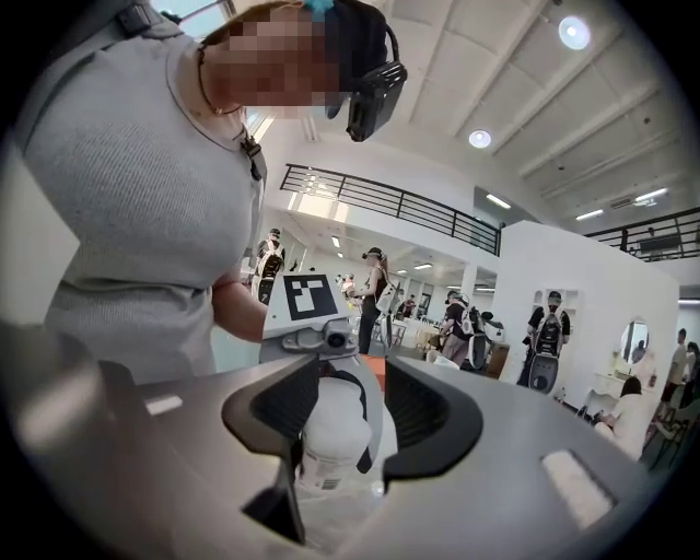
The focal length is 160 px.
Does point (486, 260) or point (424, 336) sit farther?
point (486, 260)

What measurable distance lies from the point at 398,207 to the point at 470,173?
283.1 centimetres

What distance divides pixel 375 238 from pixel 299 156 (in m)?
3.14

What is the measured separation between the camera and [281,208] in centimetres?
367.4

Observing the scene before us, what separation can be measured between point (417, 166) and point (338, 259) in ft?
15.25

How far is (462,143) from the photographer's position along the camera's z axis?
384.2 centimetres

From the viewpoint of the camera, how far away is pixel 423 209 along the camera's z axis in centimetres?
384.5

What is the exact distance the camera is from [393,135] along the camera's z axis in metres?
3.88

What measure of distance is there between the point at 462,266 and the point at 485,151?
13.297 ft

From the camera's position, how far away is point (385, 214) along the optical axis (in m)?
3.68

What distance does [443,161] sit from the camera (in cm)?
390.2

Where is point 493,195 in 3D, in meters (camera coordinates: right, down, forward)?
(4.383, -2.481, 3.939)

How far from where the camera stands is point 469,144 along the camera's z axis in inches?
149.15

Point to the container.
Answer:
(333, 431)

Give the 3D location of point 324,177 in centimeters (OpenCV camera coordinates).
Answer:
(-75.5, -245.2, 379.6)

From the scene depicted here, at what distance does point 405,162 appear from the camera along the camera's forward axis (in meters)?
3.89

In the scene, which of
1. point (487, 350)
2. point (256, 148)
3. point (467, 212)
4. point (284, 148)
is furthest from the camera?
point (467, 212)

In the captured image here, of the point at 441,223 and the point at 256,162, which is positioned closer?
the point at 256,162
